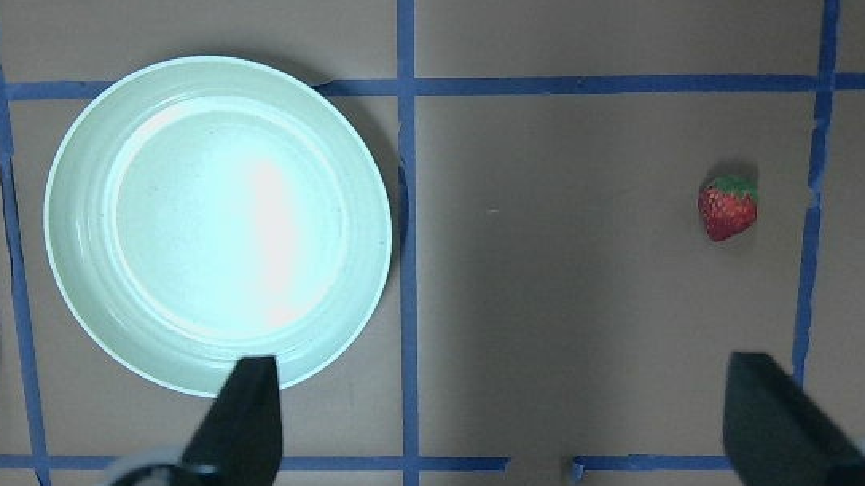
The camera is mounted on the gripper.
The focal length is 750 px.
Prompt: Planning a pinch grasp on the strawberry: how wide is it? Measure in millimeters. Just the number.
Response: 30

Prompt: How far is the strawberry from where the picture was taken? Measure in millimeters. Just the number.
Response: 406

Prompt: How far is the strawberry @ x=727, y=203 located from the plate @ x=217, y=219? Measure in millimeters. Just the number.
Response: 289

